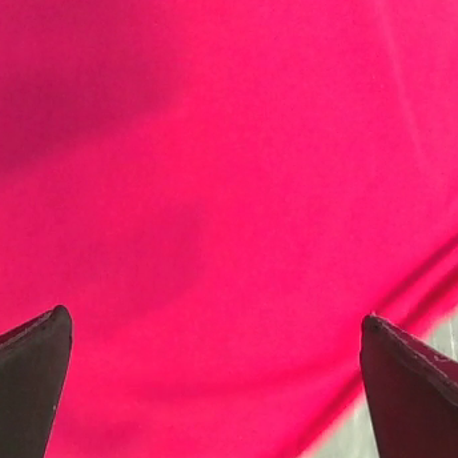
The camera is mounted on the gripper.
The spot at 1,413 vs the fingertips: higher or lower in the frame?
Lower.
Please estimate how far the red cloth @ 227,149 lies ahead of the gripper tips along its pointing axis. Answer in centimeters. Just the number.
13.8
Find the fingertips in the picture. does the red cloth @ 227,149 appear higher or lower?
Higher.
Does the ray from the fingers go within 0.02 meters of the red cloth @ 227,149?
No.
